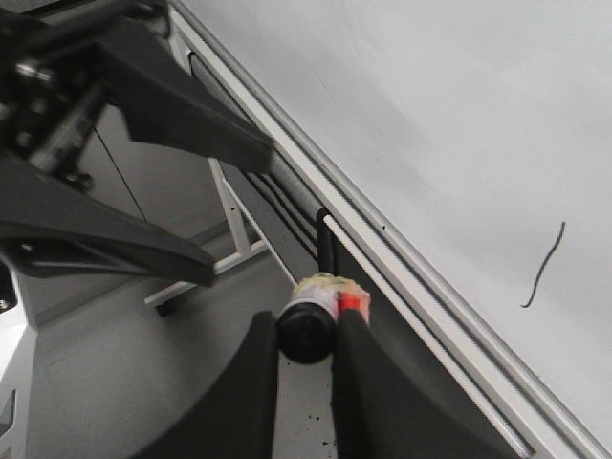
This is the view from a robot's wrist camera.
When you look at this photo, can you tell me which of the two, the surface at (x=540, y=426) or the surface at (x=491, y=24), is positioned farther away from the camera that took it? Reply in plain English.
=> Of the surface at (x=540, y=426) and the surface at (x=491, y=24), the one farther from the camera is the surface at (x=540, y=426).
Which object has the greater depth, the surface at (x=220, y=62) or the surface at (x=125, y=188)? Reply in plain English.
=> Between the surface at (x=220, y=62) and the surface at (x=125, y=188), the more distant from the lens is the surface at (x=125, y=188).
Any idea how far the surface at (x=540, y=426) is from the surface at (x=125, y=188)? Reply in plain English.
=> As the crow flies, the surface at (x=540, y=426) to the surface at (x=125, y=188) is 101.5 cm.
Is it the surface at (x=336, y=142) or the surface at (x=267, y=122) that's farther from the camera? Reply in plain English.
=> For the surface at (x=336, y=142) versus the surface at (x=267, y=122), the deeper object is the surface at (x=267, y=122).
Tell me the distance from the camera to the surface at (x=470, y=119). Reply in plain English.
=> The range from the camera to the surface at (x=470, y=119) is 24.7 cm.
